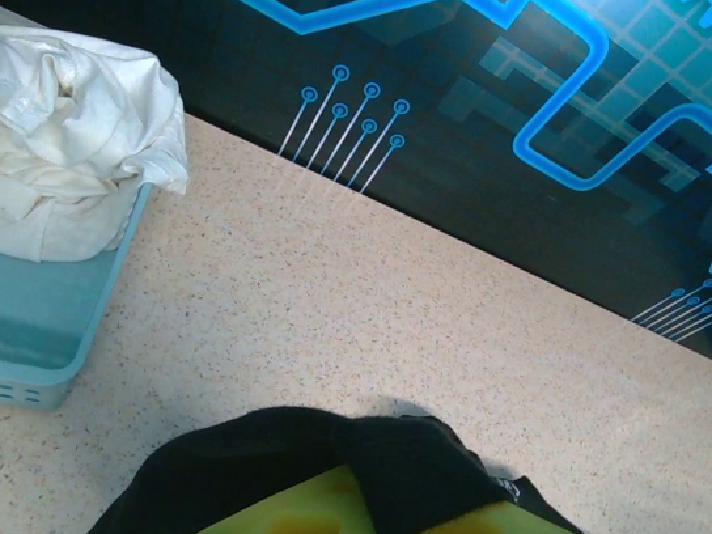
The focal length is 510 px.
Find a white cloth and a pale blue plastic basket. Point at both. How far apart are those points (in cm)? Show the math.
White cloth: pixel (71, 118), depth ≈ 35.8 cm
Pale blue plastic basket: pixel (30, 316), depth ≈ 36.8 cm
Gap across the image ≈ 14.5 cm
Depth gap = 36.8 - 35.8 = 1.0 cm
Distance = sqrt(gap across the image^2 + depth gap^2) = sqrt(14.5^2 + 1.0^2) = 14.5 cm
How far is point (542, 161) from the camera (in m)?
0.596
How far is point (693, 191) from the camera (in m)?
0.618
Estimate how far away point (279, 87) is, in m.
0.538
